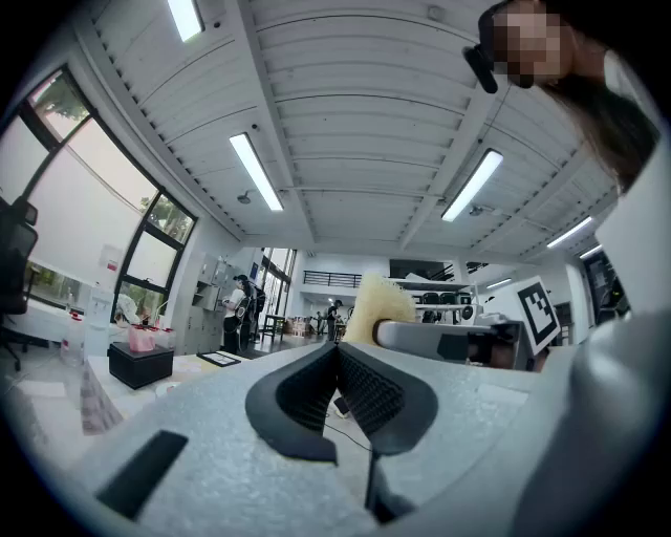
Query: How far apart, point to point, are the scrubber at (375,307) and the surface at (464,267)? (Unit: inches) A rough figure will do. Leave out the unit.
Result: 169
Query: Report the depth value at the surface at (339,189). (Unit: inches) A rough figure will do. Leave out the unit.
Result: 86
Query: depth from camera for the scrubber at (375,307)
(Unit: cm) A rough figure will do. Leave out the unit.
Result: 14
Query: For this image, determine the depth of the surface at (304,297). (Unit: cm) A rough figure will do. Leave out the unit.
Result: 451
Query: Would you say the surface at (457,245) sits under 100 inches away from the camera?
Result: no
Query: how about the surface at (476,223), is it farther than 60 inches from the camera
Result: yes
